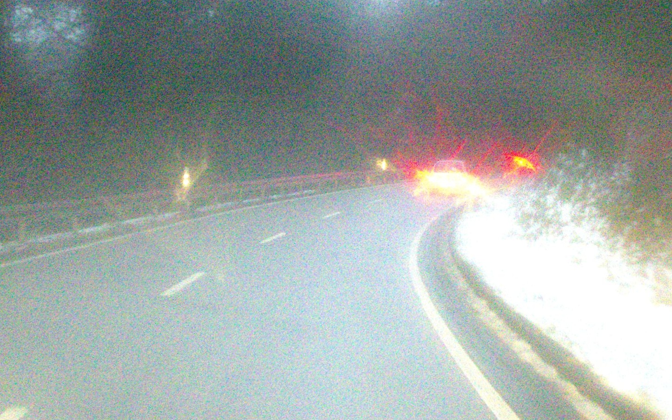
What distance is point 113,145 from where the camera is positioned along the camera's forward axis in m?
54.7

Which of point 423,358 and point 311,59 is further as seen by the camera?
point 311,59

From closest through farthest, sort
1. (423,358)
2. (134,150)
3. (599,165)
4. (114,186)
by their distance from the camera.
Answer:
(423,358), (599,165), (134,150), (114,186)

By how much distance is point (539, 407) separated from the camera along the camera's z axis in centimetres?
1023

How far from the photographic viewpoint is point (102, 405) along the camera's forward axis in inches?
382

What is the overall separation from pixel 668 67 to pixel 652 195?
402cm

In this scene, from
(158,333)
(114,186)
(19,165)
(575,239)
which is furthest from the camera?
(114,186)

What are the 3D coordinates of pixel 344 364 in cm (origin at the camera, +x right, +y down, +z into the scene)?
(7, 114, 1179)

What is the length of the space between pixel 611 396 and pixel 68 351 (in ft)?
14.5

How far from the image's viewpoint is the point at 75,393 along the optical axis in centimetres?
1037

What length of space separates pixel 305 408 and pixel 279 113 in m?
59.4

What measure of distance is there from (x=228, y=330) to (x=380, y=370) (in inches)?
114

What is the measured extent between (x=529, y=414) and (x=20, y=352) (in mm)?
4135

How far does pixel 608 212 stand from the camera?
25.1m

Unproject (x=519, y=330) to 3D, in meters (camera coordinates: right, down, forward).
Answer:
(1.72, 1.12, 14.96)

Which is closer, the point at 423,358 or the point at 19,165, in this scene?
the point at 423,358

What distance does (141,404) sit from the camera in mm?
10033

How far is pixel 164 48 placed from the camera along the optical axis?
178ft

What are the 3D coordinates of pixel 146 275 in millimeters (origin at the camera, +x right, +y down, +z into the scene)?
(-2394, 823, 20136)

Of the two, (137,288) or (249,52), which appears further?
(249,52)

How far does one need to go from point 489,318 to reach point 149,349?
467 centimetres

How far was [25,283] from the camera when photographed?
61.9 ft

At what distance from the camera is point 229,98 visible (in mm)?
71189
